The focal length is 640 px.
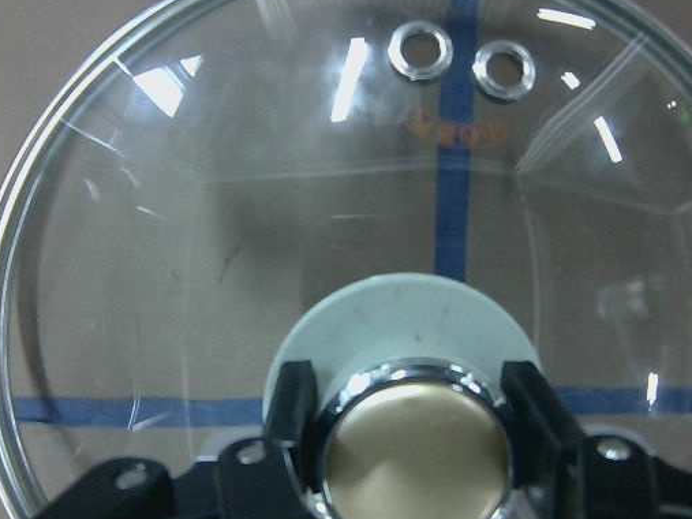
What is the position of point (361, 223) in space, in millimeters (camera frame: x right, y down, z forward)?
(5, -12, 206)

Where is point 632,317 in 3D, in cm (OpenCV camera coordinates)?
(9.7, 2.0, 21.5)

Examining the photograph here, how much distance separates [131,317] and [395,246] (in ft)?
0.287

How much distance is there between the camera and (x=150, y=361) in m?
0.211

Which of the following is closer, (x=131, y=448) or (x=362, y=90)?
(x=362, y=90)

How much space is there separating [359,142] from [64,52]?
92 mm

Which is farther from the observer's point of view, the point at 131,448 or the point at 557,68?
the point at 131,448

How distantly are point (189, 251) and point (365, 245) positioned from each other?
56mm

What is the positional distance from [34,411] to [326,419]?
12.6cm

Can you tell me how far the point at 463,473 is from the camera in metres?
0.128

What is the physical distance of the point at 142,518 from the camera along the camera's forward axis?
0.097 meters

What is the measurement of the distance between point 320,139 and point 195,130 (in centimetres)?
3.7

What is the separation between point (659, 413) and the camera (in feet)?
0.732

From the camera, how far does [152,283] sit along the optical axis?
8.03 inches

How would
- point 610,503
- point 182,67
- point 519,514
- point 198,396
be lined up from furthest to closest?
point 198,396, point 182,67, point 519,514, point 610,503

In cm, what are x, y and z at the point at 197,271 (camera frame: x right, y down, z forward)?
(-4.7, 0.4, 20.4)

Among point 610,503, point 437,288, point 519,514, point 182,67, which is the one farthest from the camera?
point 182,67

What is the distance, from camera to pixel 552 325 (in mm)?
216

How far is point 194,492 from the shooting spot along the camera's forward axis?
105 mm

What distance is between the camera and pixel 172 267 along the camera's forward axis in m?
0.203

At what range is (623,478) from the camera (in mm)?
101

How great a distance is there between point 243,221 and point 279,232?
0.038 ft

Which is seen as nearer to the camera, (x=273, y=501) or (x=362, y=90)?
(x=273, y=501)
